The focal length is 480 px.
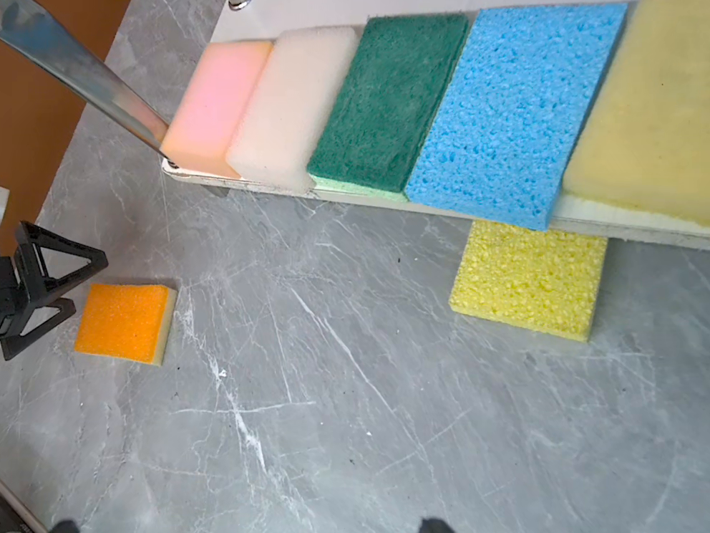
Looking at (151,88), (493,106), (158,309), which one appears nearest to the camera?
(493,106)

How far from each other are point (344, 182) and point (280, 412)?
0.569 ft

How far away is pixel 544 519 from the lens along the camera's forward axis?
0.299 metres

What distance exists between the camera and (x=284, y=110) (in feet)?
1.141

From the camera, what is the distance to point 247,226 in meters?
0.446

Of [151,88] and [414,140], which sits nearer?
[414,140]

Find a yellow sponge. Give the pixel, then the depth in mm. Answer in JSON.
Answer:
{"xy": [529, 280], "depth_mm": 326}

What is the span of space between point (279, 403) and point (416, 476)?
112 mm

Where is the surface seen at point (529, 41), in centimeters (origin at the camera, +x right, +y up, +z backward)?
(9.4, 12.0, -30.4)

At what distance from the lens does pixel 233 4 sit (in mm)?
452

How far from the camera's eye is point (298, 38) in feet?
1.199

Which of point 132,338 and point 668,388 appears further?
point 132,338

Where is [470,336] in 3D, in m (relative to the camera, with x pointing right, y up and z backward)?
(0.071, -0.043, -0.345)

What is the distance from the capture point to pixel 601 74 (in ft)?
0.931

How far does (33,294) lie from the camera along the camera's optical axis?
327mm

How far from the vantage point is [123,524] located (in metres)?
0.390

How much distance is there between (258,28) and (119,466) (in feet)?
1.308

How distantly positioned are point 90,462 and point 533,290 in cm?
40.9
